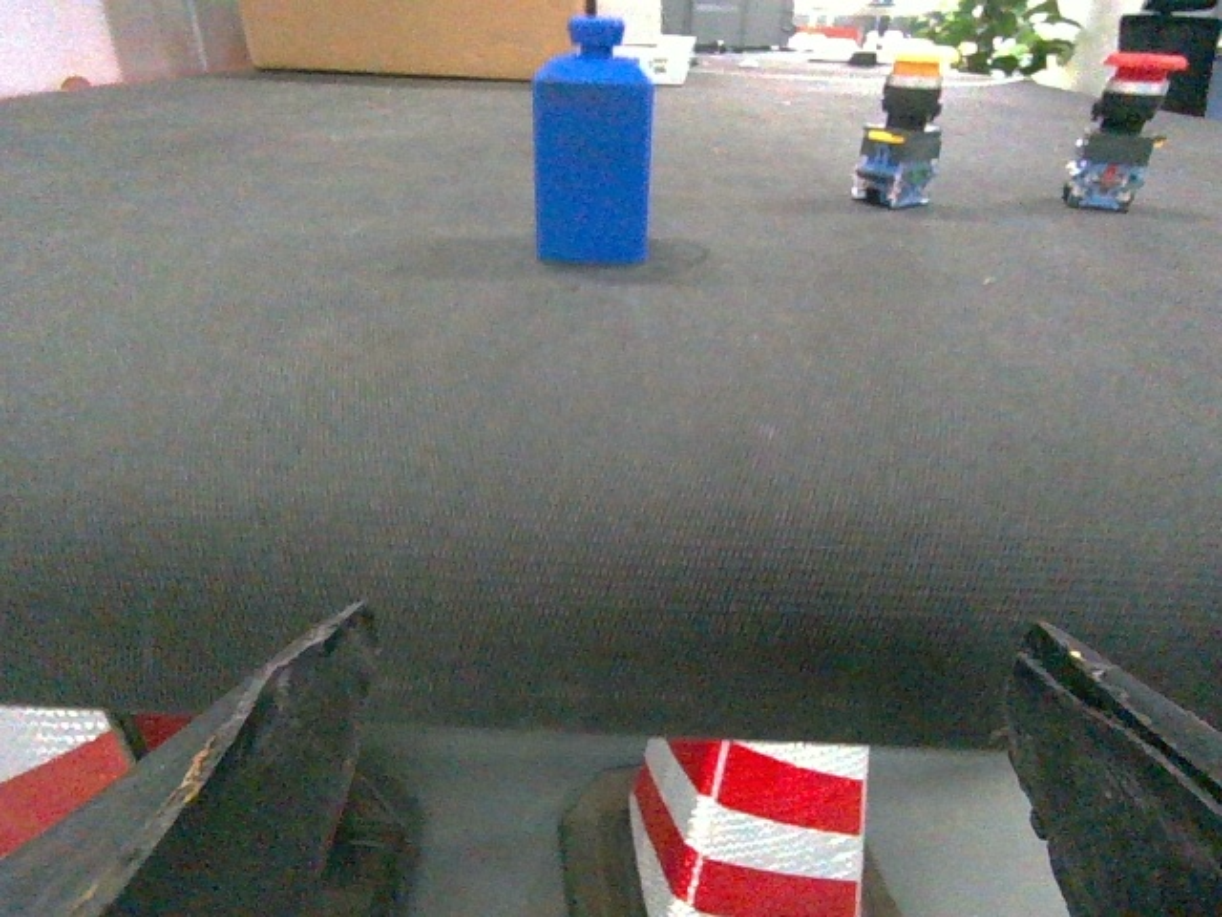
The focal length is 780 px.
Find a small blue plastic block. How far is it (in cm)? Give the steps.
Pixel: (592, 94)
Edge pixels: (535, 140), (650, 140)
Size in pixels = 650 - 535 = 115 px
Real size ≈ 4.5 cm
Distance from the camera = focal length * real size / size in pixels = 780 * 4.5 / 115 = 30.5 cm
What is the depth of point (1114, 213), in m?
0.472
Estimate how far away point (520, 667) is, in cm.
18.5
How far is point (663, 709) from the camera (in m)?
0.189
